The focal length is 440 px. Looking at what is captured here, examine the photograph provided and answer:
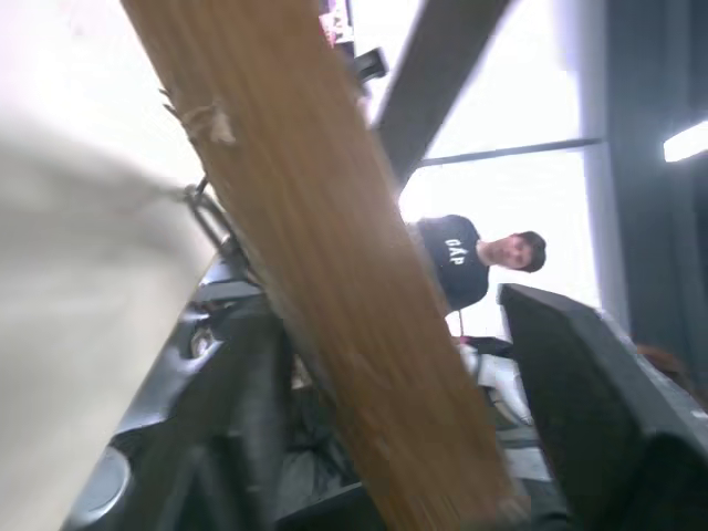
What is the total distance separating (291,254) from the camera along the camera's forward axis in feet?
0.242

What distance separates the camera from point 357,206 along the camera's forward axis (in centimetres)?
7.3

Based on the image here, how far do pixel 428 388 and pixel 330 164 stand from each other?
4.3 cm

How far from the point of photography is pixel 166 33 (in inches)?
2.72

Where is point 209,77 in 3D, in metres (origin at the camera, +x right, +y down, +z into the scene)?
(-0.023, -0.031, 0.070)

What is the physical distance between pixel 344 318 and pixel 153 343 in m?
0.234

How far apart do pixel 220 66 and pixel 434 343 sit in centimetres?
5.8

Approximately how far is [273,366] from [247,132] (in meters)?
0.041

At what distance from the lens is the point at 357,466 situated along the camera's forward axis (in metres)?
0.084

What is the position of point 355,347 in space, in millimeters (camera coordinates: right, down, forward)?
(0, 14, 77)

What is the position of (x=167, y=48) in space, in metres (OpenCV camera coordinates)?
(-0.030, -0.035, 0.069)

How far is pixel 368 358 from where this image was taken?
0.077 metres

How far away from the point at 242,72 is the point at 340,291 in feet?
0.129

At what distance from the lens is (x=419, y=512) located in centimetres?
8.3

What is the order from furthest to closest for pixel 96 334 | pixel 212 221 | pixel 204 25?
pixel 212 221 > pixel 96 334 > pixel 204 25

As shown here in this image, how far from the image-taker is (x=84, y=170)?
8.61 inches

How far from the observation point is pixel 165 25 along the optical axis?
6.9 cm

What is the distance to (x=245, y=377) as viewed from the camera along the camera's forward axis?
7.2cm

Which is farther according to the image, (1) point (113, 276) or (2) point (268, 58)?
(1) point (113, 276)

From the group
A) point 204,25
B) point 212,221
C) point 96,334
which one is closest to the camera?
point 204,25

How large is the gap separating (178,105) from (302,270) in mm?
34

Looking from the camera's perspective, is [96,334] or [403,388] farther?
[96,334]

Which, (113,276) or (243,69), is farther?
(113,276)
